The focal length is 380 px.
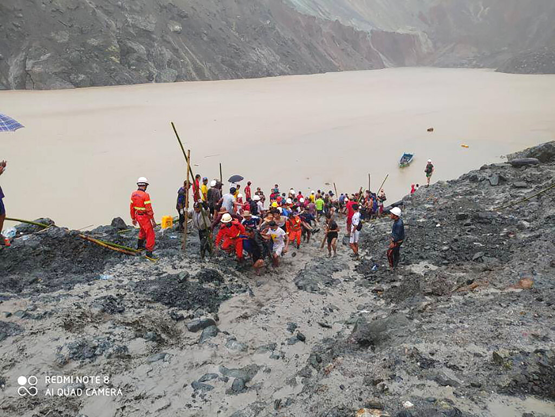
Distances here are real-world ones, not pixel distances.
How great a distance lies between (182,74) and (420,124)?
3093 centimetres

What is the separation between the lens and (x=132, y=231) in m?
9.16

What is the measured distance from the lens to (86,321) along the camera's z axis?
5.02 metres

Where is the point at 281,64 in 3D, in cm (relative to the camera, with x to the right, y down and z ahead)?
(63, -2230, 5941)

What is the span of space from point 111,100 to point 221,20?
2989 cm

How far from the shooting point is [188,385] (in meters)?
4.19

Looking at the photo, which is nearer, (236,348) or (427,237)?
(236,348)

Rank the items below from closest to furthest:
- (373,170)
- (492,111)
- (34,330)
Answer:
(34,330) → (373,170) → (492,111)

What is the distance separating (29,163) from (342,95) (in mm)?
31594

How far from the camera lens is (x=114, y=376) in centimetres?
422

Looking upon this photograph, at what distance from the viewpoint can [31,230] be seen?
7961mm

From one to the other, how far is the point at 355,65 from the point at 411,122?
53233 millimetres

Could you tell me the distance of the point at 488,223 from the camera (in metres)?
9.45

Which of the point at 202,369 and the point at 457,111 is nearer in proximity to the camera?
the point at 202,369

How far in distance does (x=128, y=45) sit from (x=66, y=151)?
29640mm

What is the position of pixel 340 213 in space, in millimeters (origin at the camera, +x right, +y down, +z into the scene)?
(2231, 174, 13633)

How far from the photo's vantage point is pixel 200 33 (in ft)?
169

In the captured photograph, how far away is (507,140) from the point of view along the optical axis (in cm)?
2342

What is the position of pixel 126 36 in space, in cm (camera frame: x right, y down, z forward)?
(-1739, -1985, 4406)

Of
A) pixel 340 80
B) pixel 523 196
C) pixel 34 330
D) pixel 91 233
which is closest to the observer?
pixel 34 330

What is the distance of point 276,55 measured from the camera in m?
59.9

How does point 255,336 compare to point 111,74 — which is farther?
point 111,74

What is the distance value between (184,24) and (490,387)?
183 ft
